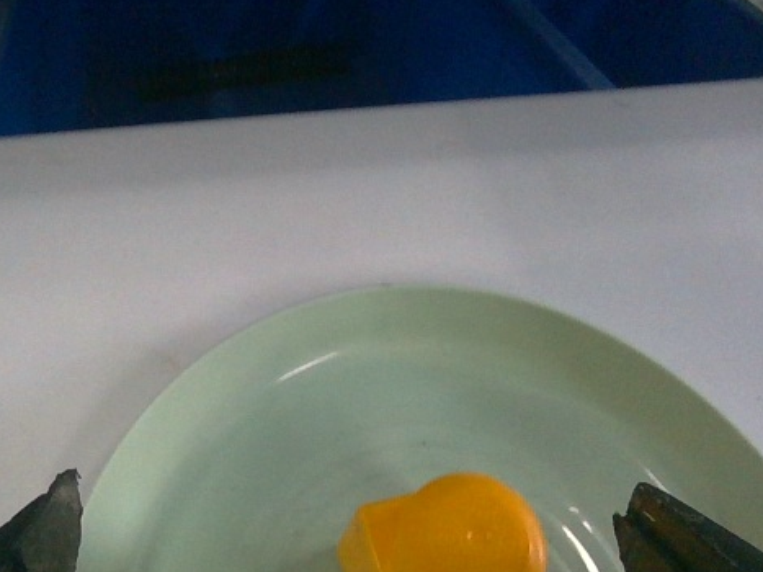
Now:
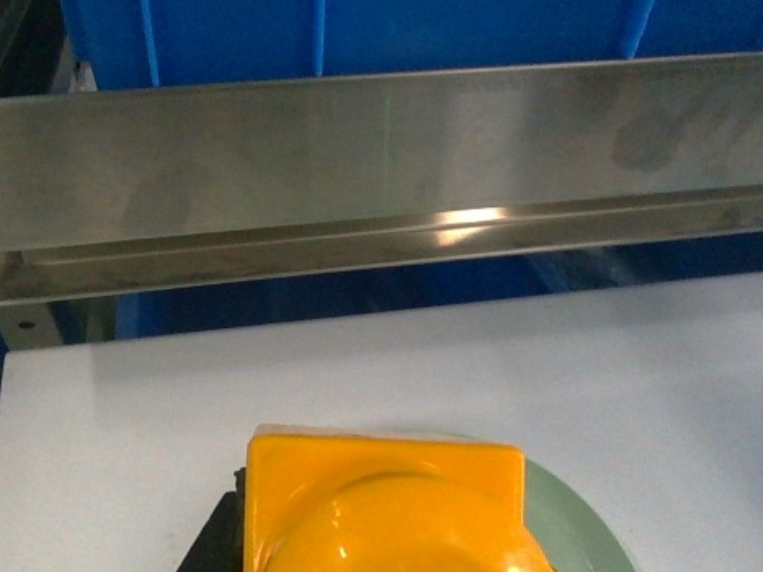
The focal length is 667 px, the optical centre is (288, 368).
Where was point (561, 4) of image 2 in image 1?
out of view
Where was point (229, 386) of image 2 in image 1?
[77, 219]
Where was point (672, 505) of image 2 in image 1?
out of view
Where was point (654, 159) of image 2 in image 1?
out of view
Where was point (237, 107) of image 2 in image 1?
out of view
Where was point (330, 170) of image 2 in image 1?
out of view
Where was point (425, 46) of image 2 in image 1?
out of view
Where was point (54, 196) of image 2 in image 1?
out of view
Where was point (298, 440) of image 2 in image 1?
moved
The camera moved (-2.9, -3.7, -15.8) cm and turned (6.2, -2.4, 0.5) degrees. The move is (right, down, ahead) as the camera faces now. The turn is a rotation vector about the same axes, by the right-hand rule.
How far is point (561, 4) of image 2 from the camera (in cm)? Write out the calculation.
Same point in image 1: out of view, so can't triangulate
Depth by eye ≈ 26.7 cm
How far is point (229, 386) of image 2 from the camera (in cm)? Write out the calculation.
Same point in image 1: (77, 219)
Lens distortion: small
Corrected for the turn = (77, 219) rotated by (-6.2, 2.4, -0.5) degrees = (110, 296)
Shift in x = 110 − 229 = -119 px
Pixels from centre = 110 − 288 = -178 px
Depth = (focal length × move right − pixels from centre × move ahead) ÷ shift = (667 × (-2.9) − (-178) × (-15.8)) ÷ (-119) = (-1934.3 − 2812.4) ÷ (-119) = -4746.7 ÷ (-119) = 39.9 cm
